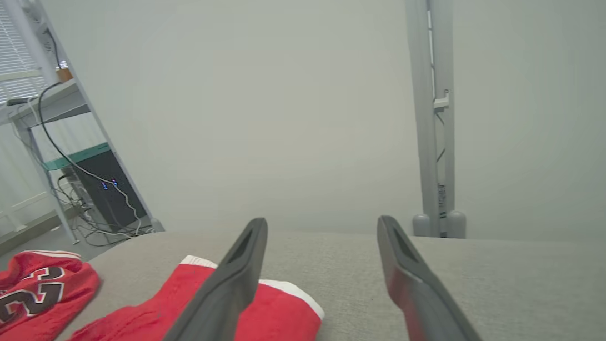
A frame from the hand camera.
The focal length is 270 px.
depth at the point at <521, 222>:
53.2 cm.
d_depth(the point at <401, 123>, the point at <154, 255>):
7.6 cm.
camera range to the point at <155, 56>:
75.3 cm.
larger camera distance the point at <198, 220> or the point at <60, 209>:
The point at <60, 209>.
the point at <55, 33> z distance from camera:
87.1 cm.
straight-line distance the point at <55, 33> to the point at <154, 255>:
83.2 cm.
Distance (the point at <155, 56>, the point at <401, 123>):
64.2 cm.
